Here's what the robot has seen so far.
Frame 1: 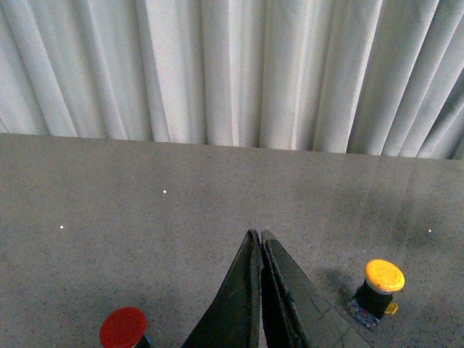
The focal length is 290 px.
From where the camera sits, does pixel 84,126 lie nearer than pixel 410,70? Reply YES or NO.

NO.

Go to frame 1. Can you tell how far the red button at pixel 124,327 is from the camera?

9.1 inches.

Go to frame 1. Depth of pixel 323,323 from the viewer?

2.4 inches.

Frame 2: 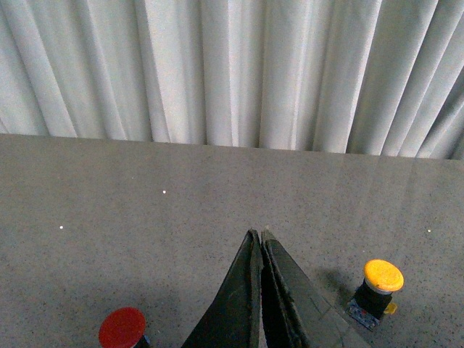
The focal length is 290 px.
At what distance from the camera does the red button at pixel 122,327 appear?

9.1 inches.

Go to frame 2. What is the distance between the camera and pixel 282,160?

26.1 inches.

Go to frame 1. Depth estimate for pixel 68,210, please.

19.2 inches.

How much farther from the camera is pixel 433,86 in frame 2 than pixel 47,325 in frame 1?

10.8 inches.

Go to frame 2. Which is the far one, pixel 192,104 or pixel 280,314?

Pixel 192,104.

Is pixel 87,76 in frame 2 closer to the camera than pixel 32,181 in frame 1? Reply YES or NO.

NO.

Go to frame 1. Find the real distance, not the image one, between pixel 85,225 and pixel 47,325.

6.7 inches.

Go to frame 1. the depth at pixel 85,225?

17.9 inches.

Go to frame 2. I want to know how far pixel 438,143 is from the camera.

26.8 inches.

